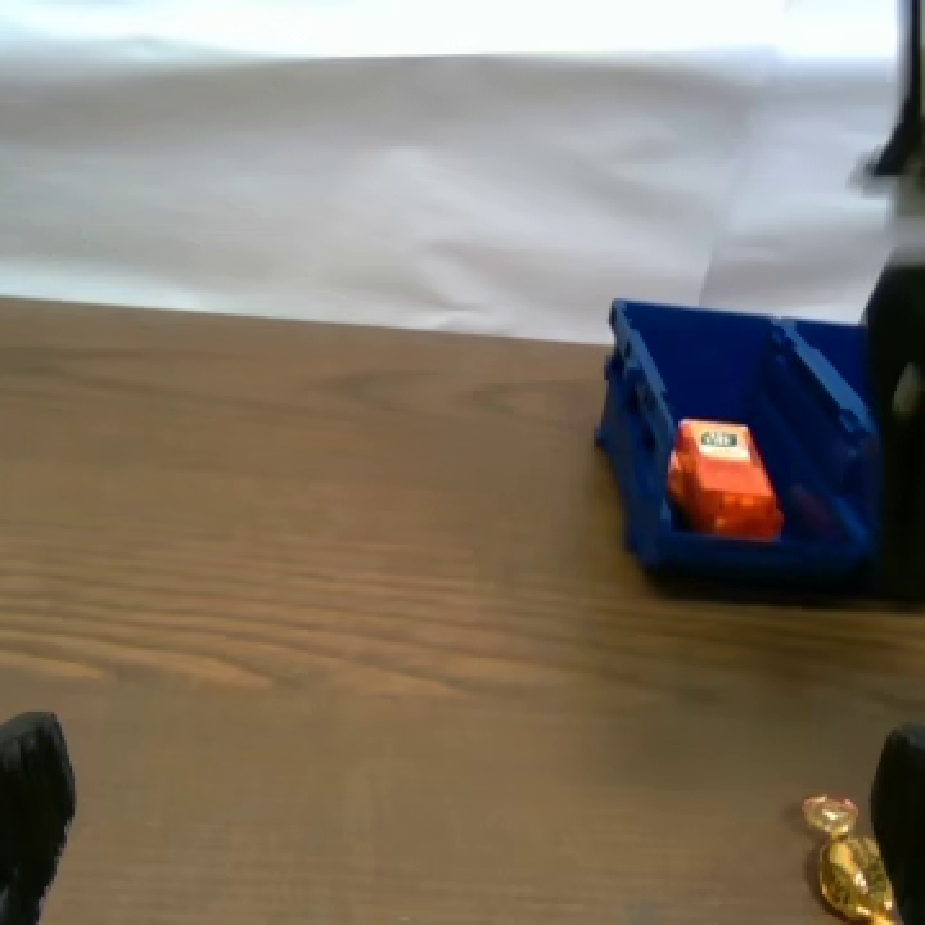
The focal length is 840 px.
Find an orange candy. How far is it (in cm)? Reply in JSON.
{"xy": [723, 481], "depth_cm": 39.1}
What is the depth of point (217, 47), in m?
0.523
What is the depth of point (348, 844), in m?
0.269
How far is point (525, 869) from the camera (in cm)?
26.7
